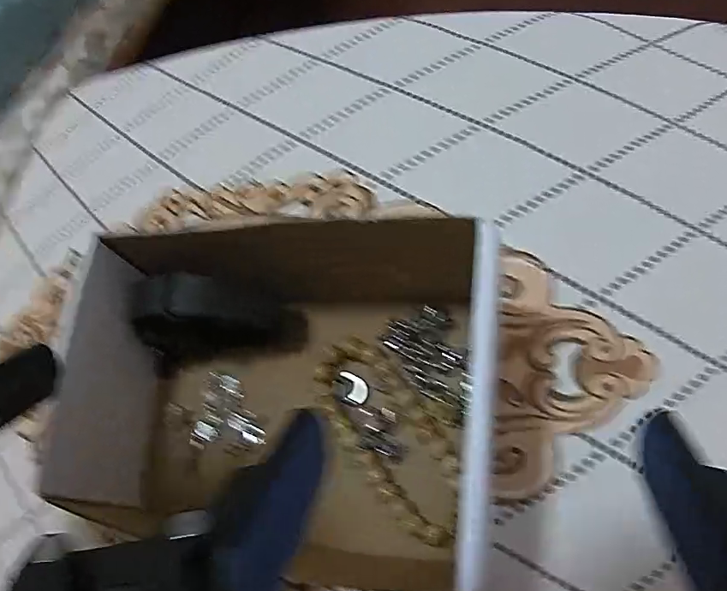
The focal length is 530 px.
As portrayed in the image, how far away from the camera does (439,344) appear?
8.93 inches

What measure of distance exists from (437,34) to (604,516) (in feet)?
0.958

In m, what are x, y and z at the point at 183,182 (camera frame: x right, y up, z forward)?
(-0.116, 0.069, 0.318)

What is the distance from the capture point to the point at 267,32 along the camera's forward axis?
108.0 cm

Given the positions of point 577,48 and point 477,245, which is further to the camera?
point 577,48

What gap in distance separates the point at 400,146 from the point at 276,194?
0.242 ft

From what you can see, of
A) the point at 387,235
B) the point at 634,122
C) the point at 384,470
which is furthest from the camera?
the point at 634,122

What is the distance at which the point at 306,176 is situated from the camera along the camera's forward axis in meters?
0.290

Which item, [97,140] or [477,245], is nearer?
[477,245]

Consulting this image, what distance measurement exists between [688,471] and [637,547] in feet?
0.429

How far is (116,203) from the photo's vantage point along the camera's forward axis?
33.1 centimetres

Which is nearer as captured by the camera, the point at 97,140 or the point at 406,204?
the point at 406,204

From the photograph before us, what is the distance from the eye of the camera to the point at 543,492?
19.6cm

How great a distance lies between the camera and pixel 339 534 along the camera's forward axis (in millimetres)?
211

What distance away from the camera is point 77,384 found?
0.689 ft

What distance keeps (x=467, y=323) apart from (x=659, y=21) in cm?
24.0

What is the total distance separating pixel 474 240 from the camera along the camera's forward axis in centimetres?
18.1

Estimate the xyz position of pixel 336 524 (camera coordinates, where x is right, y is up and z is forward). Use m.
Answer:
(-0.015, -0.098, 0.213)

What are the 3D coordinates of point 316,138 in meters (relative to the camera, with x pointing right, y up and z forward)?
(-0.030, 0.090, 0.299)

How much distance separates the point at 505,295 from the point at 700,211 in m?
0.108

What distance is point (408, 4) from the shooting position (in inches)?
39.38

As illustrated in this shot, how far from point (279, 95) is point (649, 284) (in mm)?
249

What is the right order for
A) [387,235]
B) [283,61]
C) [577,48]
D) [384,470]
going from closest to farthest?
[387,235]
[384,470]
[577,48]
[283,61]
